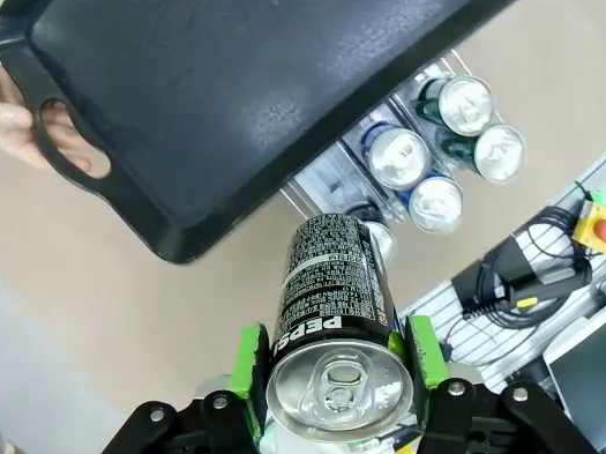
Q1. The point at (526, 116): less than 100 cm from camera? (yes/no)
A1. Yes.

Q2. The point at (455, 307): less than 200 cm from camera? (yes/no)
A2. Yes.

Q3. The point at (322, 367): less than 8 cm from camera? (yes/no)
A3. No.

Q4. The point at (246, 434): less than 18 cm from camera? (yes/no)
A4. Yes.

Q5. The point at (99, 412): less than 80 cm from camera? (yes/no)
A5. No.

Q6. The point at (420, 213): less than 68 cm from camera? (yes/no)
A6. Yes.

